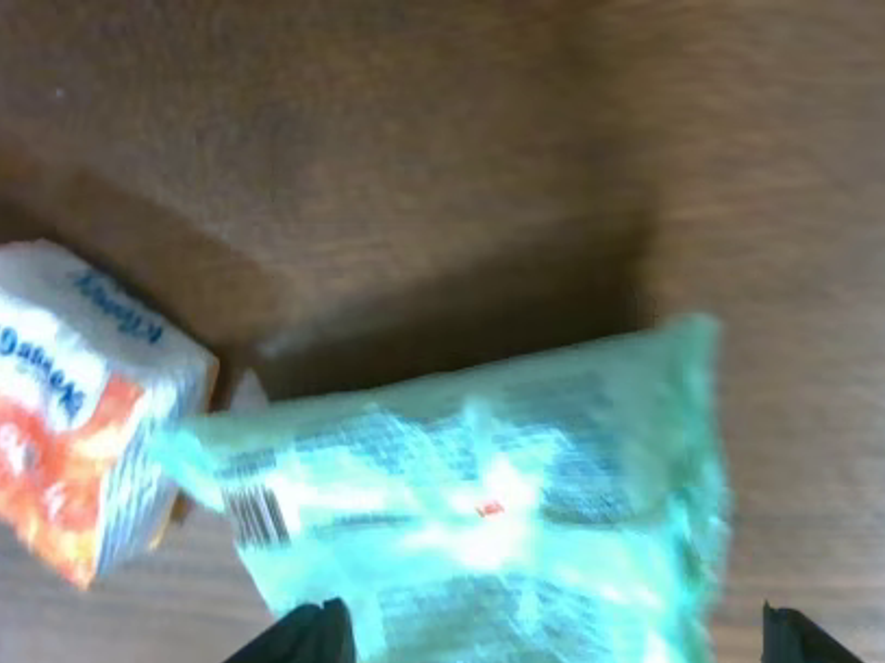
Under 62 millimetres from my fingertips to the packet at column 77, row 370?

No

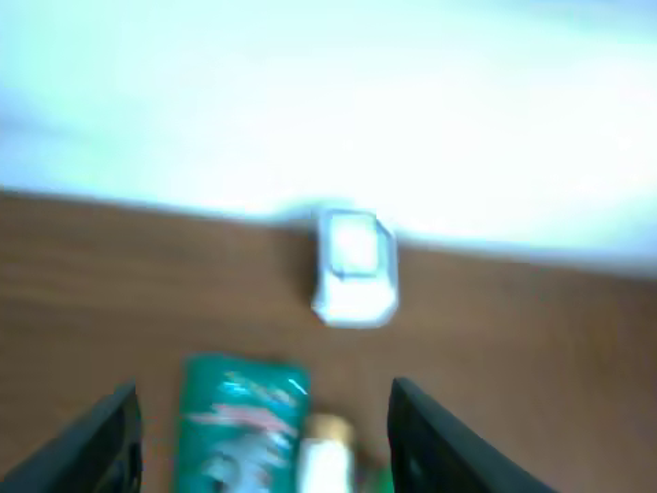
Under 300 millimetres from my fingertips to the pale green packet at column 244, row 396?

No

